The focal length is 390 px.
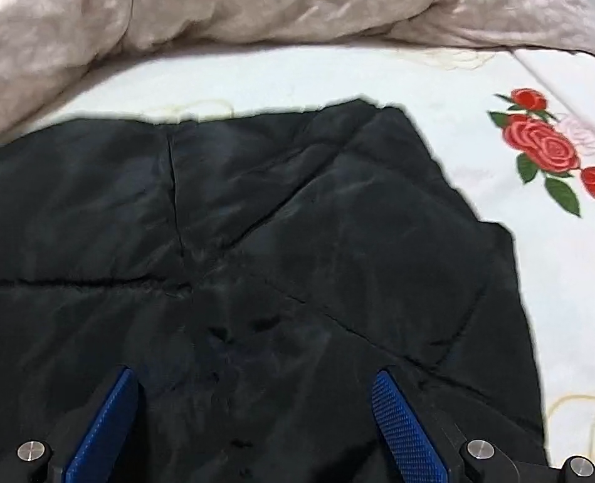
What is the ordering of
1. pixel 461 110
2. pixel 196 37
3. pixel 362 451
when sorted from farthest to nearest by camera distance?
pixel 196 37
pixel 461 110
pixel 362 451

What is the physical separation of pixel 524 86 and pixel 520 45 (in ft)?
0.370

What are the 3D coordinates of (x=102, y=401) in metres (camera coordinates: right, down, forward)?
(-0.049, 0.041, 0.083)

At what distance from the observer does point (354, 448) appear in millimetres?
104

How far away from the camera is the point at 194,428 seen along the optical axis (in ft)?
0.352

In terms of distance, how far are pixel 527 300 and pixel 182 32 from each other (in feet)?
1.782

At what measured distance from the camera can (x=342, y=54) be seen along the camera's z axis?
461 millimetres

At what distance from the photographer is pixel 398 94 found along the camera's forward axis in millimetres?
390

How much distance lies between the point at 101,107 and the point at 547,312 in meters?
0.503

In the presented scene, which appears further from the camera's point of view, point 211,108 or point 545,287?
point 211,108

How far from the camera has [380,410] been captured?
0.105 m

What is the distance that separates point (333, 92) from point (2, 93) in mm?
415

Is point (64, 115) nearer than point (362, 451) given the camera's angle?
No

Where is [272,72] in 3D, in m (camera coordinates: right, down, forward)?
(-0.026, -0.203, 0.433)

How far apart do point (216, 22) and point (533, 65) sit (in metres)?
0.439

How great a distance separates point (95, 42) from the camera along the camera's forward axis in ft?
1.439

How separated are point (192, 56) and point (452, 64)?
353 mm

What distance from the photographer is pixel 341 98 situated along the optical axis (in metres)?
0.387

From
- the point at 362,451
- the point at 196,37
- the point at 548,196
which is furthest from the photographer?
the point at 196,37

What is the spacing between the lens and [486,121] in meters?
0.352

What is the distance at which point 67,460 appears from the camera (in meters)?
0.059

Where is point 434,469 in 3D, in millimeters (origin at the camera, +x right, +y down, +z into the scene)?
(30, 47, 68)

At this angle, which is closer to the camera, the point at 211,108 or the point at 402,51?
the point at 211,108
